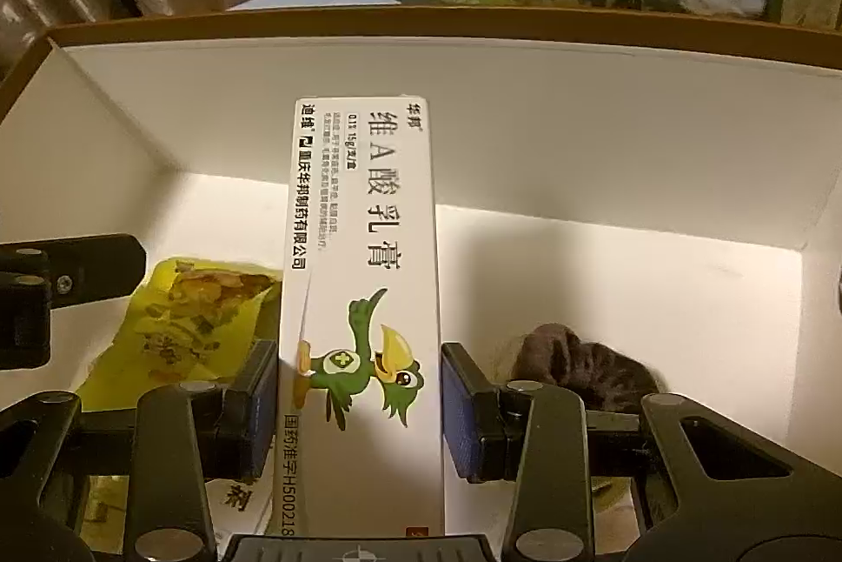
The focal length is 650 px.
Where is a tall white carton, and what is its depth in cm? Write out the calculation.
Pixel: (365, 279)
Endpoints: (281, 317), (440, 317)
Size in pixels = 440 - 281 = 159 px
Actual size: about 3.4 cm
Distance = focal length * actual size / size in pixels = 650 * 3.4 / 159 = 13.9 cm
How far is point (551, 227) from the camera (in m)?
0.27
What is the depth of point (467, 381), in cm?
11.1
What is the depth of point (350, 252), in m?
0.15
